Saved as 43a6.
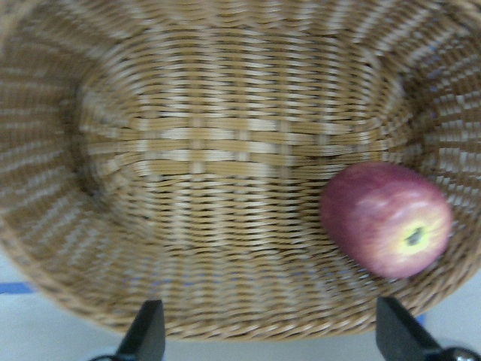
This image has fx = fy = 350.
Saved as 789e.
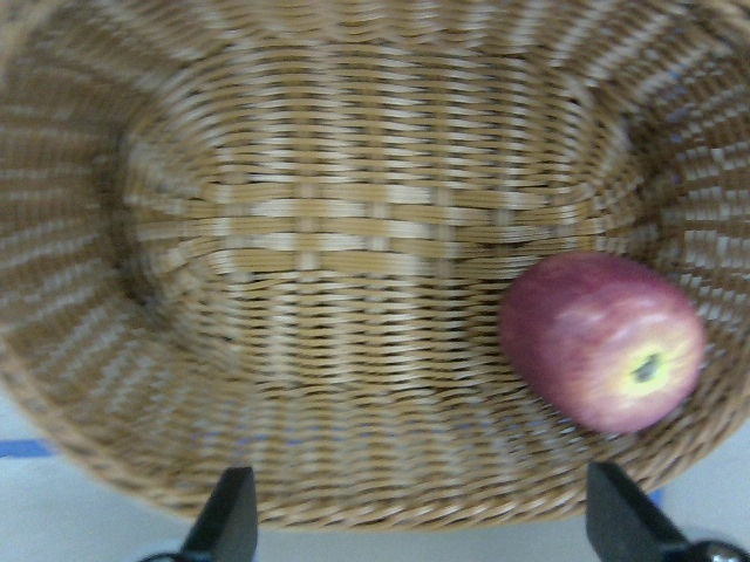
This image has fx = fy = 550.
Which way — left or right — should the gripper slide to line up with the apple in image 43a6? Right
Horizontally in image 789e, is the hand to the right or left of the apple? Left
